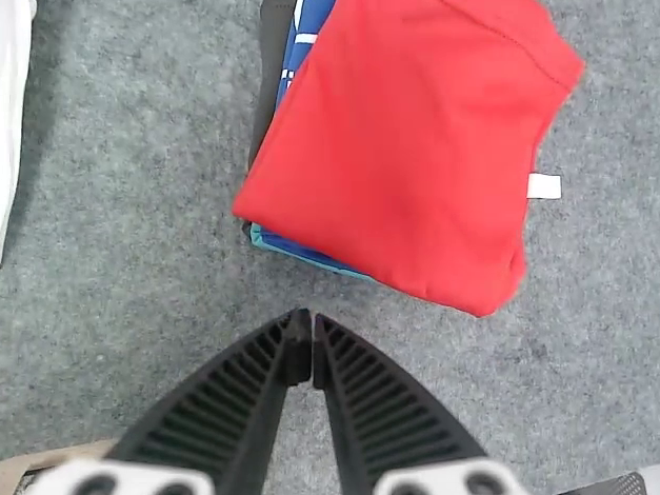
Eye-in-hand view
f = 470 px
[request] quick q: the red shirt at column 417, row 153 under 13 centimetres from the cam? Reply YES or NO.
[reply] NO
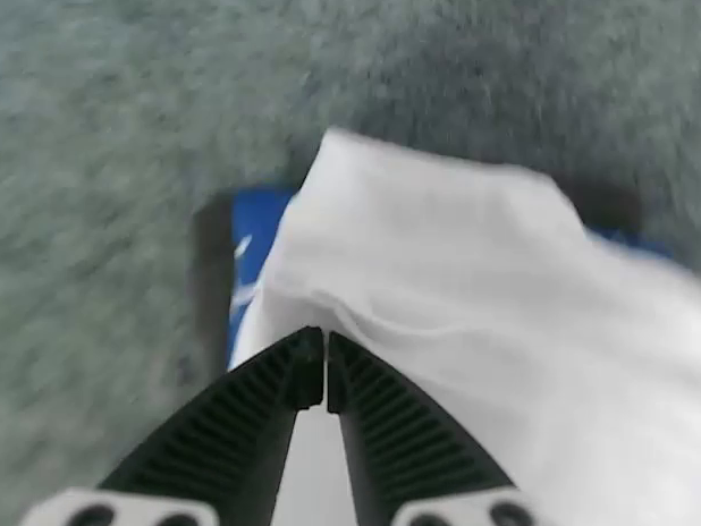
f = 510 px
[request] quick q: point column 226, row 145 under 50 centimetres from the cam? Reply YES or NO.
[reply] YES
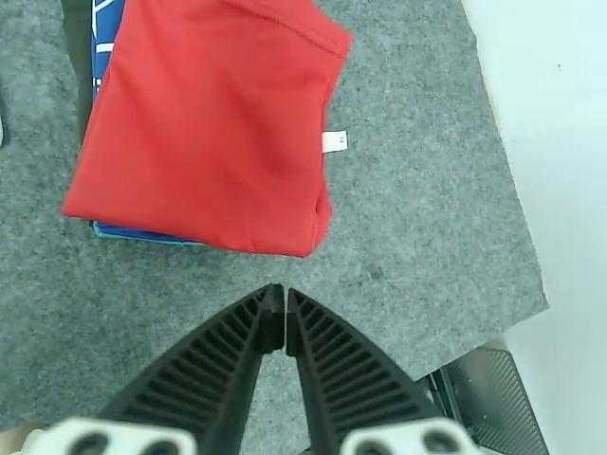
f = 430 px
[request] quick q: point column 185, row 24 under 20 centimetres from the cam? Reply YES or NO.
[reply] NO
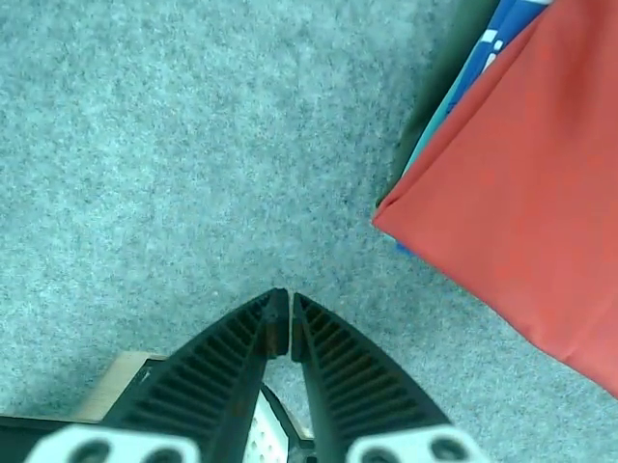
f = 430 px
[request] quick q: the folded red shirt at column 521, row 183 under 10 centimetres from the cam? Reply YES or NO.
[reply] NO
